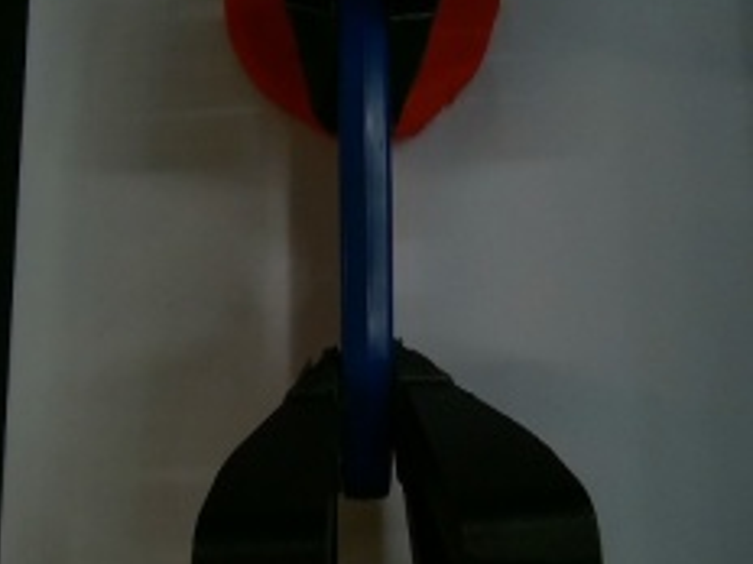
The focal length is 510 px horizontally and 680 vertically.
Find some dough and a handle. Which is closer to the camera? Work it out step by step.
Dough: at (462, 14), depth ~ 16.8 cm
Handle: at (365, 189), depth ~ 12.4 cm
Comparison: 12.4 < 16.8
Answer: handle
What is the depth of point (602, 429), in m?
0.157
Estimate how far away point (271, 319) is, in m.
0.168
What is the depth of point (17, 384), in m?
0.170
